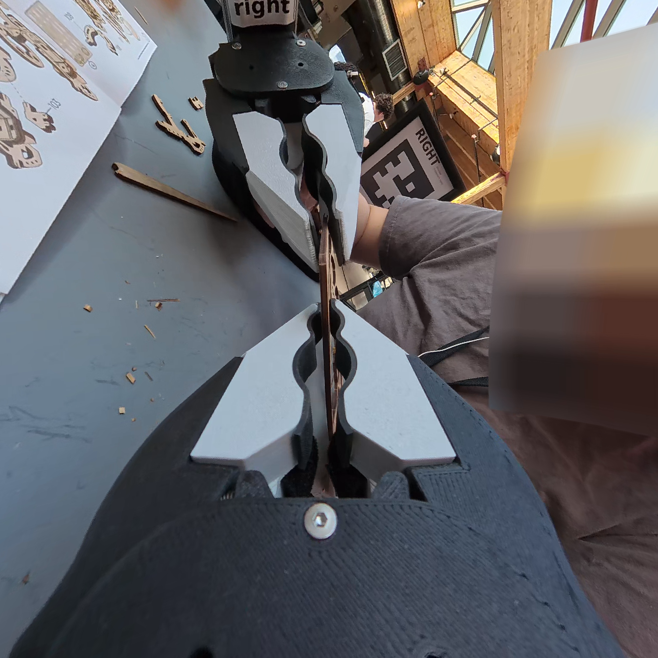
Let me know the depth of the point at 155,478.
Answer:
Estimated at 6.1 centimeters.
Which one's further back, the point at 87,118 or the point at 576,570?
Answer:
Probably the point at 576,570.
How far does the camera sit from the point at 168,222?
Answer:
I'd say 16.8 centimeters.
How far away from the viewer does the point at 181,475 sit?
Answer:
Depth: 6.1 centimeters.
